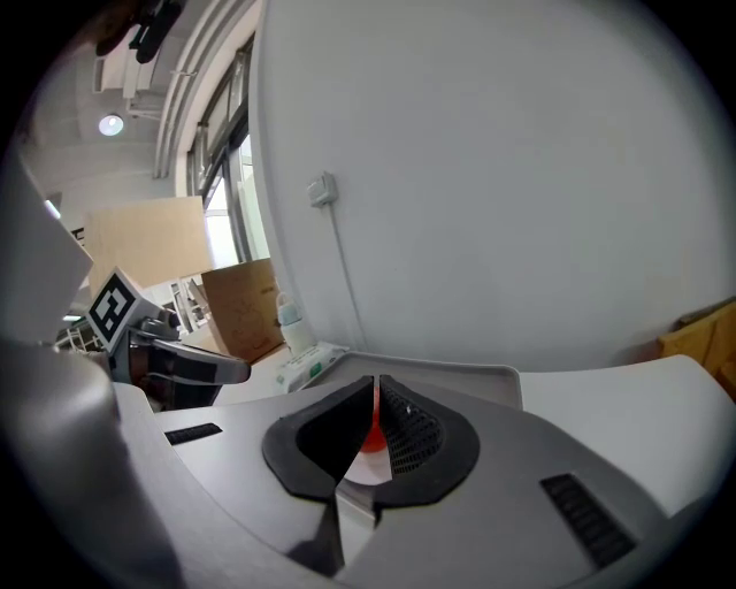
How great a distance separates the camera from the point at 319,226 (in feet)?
1.782

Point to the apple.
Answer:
[370, 434]

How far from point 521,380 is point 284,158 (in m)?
0.953

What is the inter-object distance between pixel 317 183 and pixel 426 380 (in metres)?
0.587

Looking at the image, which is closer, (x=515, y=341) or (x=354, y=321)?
(x=515, y=341)

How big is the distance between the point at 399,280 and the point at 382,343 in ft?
0.746

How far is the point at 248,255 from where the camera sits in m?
1.361

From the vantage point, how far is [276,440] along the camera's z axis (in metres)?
0.040

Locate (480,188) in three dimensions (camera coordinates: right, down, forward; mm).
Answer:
(229, -225, 309)

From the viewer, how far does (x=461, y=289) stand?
39.5 cm

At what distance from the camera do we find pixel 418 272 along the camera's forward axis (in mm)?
436

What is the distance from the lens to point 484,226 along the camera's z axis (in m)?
0.330

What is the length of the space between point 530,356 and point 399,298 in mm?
391

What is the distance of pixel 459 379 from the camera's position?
270mm

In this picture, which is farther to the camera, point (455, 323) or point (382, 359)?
point (455, 323)

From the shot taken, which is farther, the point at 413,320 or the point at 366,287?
the point at 366,287

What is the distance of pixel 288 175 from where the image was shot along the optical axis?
542 mm

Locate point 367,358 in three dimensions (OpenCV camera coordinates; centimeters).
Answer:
(-1.7, 16.1, 40.2)
